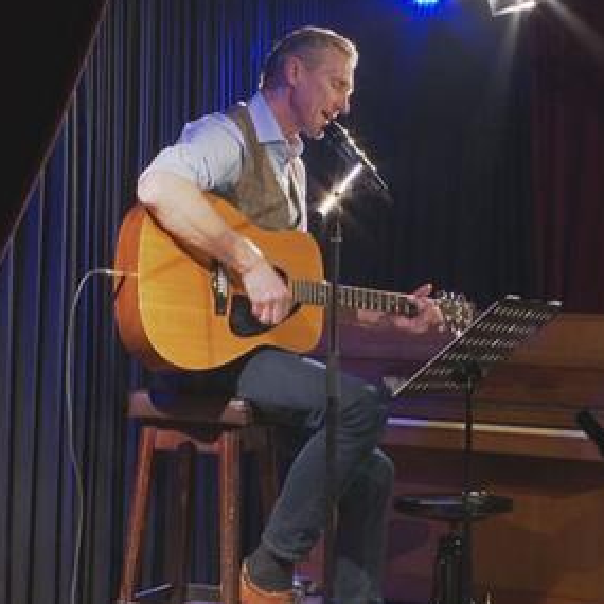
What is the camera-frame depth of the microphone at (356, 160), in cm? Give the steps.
Edges: (327, 125), (389, 192)
Real size across the view ≈ 20.4 cm
Size in the image = √((389 − 327)² + (192 − 125)²) = 91 px
Focal length ≈ 1150 px
Distance = focal length × real size / size in the image = 1150 × 20.4 / 91 = 257.8 cm
